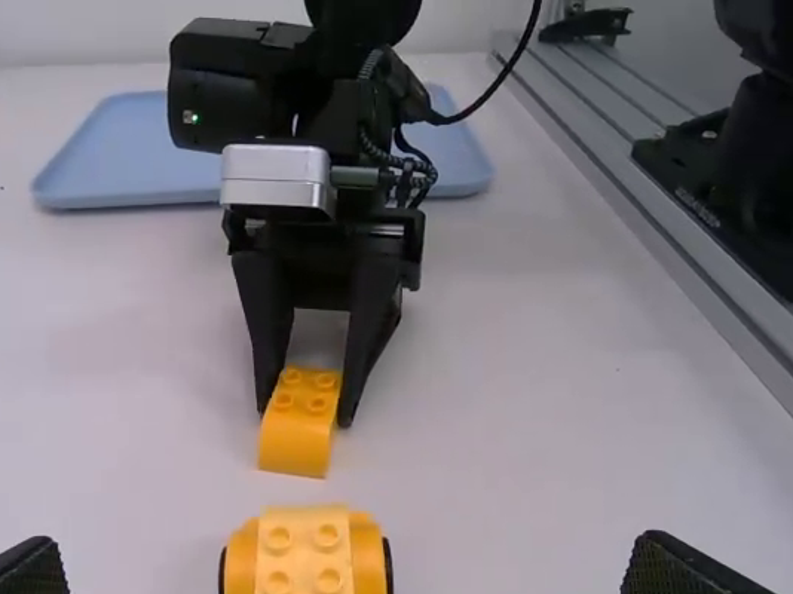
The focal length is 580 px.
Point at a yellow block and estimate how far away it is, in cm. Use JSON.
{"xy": [296, 435], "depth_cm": 25.8}
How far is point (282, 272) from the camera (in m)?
0.285
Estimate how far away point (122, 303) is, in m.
0.363
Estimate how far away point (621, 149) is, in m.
0.454
